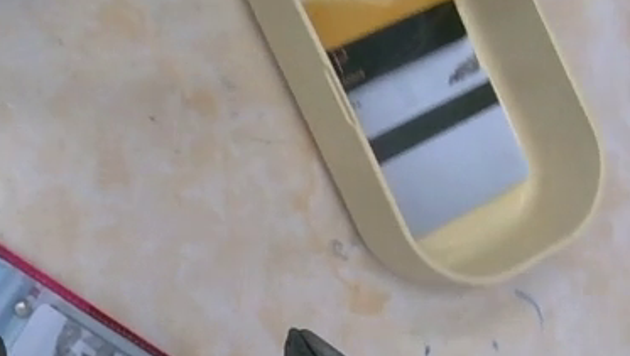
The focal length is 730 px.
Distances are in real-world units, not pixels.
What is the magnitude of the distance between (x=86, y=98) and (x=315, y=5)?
105 millimetres

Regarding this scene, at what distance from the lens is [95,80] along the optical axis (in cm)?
29.4

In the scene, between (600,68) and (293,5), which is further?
(600,68)

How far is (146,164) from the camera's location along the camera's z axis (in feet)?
0.977

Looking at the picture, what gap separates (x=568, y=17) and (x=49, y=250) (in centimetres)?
27.5

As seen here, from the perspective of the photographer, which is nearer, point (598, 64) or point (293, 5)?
point (293, 5)

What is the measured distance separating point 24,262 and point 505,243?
0.218 m

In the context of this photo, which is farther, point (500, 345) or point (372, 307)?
point (500, 345)

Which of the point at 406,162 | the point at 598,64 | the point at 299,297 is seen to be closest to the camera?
the point at 299,297

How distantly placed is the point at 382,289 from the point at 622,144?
149 mm

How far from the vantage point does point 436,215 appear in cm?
34.9

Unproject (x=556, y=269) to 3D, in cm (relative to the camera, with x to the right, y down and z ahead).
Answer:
(11.2, 4.5, 37.4)

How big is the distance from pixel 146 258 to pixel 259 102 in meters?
0.084

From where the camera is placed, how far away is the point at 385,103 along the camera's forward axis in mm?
341

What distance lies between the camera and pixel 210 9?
1.045 ft

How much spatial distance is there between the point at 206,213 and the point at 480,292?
135 mm

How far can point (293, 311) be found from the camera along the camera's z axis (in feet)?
1.036

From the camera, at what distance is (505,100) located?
0.371m

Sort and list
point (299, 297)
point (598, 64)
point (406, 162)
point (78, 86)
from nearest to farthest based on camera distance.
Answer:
point (78, 86) < point (299, 297) < point (406, 162) < point (598, 64)

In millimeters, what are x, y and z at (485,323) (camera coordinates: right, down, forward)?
(77, 68, 354)

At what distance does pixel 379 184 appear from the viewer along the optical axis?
0.292 meters

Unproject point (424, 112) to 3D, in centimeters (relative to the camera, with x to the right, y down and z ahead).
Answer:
(4.7, -2.9, 34.9)

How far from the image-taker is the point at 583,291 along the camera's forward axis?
14.89 inches
